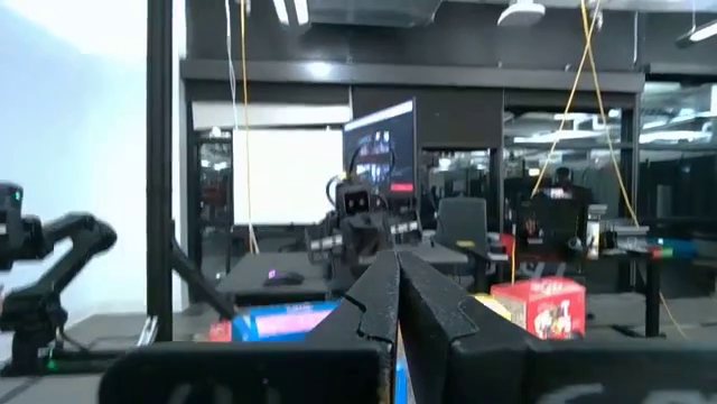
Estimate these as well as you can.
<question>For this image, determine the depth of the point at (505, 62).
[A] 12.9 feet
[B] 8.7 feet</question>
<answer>A</answer>
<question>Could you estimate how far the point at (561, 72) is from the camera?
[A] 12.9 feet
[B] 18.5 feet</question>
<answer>A</answer>
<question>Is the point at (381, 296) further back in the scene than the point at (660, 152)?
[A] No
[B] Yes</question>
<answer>A</answer>
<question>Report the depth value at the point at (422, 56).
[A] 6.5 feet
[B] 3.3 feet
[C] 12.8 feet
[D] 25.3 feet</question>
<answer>C</answer>
